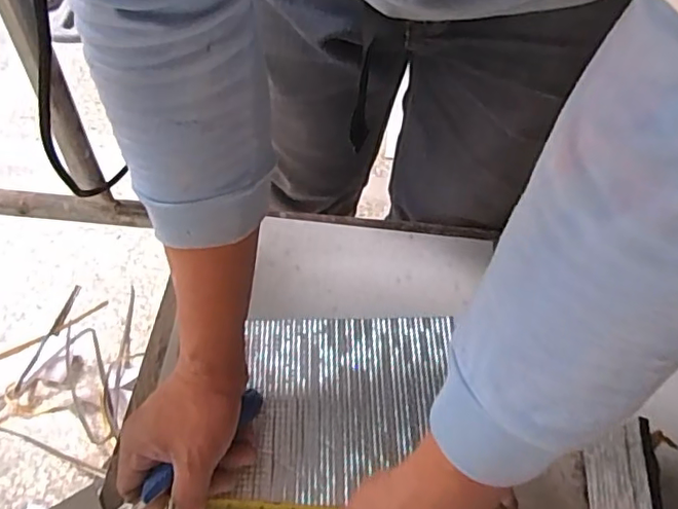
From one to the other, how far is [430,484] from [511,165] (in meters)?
0.323

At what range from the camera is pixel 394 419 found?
1.672 feet

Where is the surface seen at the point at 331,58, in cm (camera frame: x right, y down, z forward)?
(-0.9, -17.3, 51.1)

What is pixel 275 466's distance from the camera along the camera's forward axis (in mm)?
489

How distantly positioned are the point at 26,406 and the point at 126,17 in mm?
927

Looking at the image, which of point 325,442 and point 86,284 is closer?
point 325,442

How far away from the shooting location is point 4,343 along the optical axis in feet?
3.539

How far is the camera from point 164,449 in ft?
1.401

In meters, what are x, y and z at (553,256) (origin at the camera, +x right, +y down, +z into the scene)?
(0.085, 0.000, 0.244)

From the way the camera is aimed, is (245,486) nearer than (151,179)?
No

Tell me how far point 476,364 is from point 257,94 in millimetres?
200

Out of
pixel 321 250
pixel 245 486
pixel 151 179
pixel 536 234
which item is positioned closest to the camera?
pixel 536 234

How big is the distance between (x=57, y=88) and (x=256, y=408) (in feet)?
1.141

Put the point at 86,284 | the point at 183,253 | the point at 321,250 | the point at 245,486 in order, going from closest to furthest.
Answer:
the point at 183,253 → the point at 245,486 → the point at 321,250 → the point at 86,284

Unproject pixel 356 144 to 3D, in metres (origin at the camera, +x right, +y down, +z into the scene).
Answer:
(0.015, -0.104, 0.550)

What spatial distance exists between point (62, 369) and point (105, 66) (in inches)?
33.89

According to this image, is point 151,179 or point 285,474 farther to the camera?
point 285,474

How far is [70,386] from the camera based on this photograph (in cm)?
101.9

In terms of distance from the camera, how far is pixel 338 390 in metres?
0.520

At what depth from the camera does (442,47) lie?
0.478 m

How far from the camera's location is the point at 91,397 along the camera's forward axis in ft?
3.335

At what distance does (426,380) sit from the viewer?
52.6 cm

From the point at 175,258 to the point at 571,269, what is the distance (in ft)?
0.853
